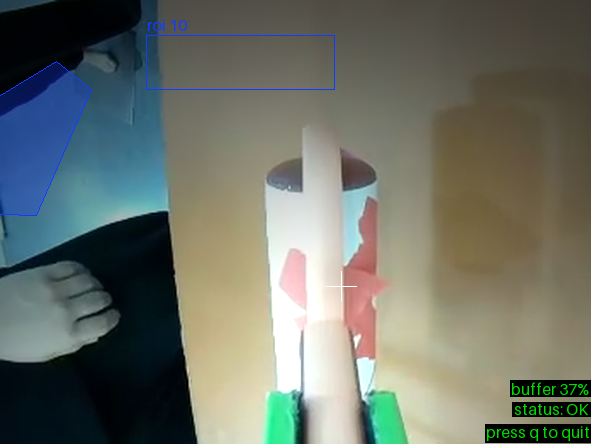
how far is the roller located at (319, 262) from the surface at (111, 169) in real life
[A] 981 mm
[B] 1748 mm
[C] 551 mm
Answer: B
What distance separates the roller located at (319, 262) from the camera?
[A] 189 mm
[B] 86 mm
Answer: A
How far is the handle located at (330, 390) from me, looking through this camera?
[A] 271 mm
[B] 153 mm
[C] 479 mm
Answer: B
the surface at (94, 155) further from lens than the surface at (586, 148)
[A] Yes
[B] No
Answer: A
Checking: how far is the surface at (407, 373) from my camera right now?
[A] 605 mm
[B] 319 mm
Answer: B
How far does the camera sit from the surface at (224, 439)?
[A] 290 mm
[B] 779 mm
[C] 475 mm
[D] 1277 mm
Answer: C
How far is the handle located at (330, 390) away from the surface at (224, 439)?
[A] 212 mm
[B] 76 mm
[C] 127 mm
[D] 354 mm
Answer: D
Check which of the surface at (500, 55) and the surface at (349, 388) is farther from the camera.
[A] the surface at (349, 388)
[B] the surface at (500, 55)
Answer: B
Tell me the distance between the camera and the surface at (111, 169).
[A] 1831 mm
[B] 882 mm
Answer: A
